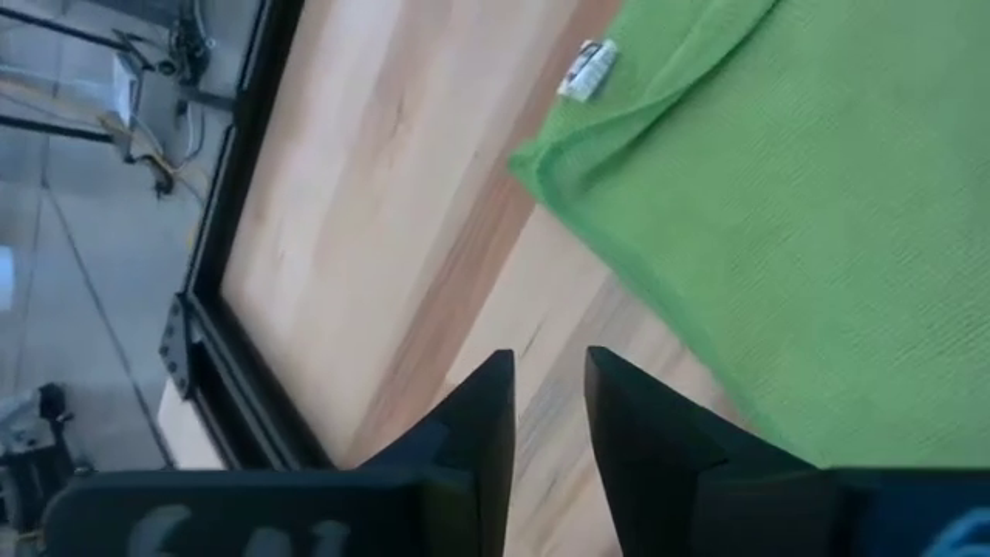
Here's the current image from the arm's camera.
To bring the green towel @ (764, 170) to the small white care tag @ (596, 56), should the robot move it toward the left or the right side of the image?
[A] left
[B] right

A

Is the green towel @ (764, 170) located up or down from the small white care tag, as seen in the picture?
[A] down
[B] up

A

